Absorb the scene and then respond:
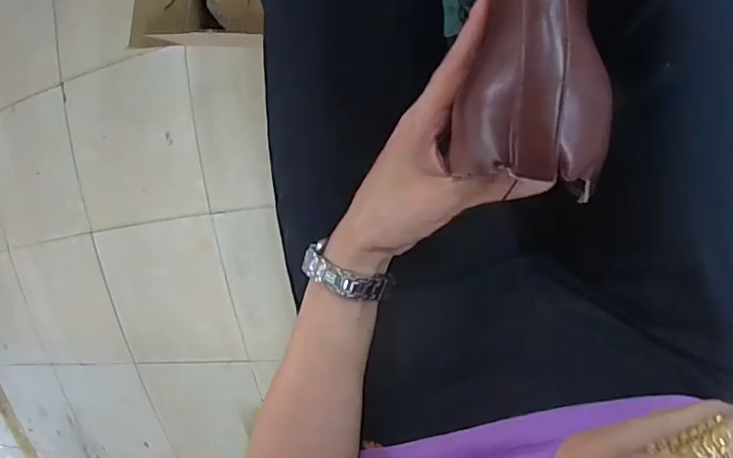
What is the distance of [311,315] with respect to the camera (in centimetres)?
33.3

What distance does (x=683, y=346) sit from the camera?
1.007 ft

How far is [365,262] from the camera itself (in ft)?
1.045

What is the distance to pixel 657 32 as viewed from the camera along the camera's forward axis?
272 millimetres

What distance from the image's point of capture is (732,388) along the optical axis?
1.066 ft

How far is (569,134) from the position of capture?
195 millimetres

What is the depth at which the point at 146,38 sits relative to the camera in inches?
29.49

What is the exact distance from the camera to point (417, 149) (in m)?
0.291

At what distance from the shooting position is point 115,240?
1.329m
